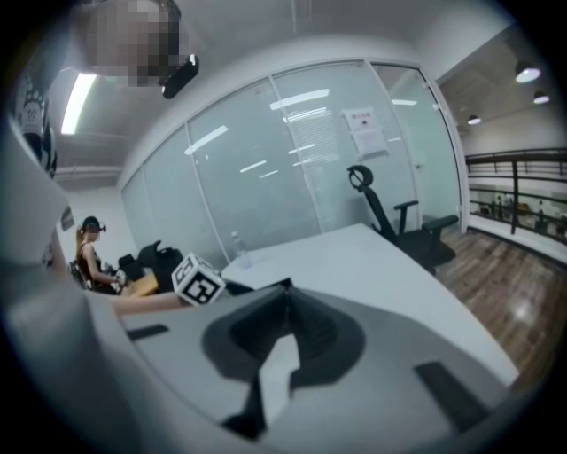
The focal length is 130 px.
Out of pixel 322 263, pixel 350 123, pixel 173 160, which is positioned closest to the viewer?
pixel 322 263

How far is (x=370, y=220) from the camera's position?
3.780ft

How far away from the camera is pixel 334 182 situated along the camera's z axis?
1.128m

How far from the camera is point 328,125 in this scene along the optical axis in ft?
3.344

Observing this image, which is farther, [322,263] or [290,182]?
[290,182]

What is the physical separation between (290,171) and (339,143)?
1.714ft

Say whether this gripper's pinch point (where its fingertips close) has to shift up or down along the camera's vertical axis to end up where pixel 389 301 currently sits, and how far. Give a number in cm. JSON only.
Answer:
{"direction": "down", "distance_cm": 15.0}

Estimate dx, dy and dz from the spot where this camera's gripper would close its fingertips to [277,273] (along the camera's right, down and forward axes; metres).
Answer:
(-0.039, 0.188, 0.521)

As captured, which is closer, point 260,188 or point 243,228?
point 260,188

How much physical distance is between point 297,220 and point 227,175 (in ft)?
2.758

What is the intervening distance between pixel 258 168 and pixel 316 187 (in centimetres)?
57.2

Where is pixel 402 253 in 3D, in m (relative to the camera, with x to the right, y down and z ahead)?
(0.446, 0.112, 0.415)

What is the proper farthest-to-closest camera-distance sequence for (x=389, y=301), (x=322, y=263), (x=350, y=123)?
(x=350, y=123)
(x=322, y=263)
(x=389, y=301)

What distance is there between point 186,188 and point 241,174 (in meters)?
0.768

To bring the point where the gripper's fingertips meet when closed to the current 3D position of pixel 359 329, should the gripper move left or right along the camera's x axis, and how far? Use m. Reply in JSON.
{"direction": "right", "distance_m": 0.045}

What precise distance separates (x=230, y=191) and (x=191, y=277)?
1.238m

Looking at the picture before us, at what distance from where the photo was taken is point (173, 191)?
4.546 ft

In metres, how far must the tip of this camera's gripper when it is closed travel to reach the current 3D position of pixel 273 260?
0.716

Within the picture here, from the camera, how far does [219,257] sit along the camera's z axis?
147.1 centimetres

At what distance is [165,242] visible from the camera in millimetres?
1603

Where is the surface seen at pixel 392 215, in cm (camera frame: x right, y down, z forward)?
(103.6, -9.1, 110.7)

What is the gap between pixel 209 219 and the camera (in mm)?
1377

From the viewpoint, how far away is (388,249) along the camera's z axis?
0.479m

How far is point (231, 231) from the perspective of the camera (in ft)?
4.484

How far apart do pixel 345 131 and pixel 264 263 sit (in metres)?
1.291

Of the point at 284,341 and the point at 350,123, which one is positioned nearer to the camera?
the point at 284,341

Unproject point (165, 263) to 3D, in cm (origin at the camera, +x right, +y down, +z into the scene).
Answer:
(-79.1, 25.6, 66.8)
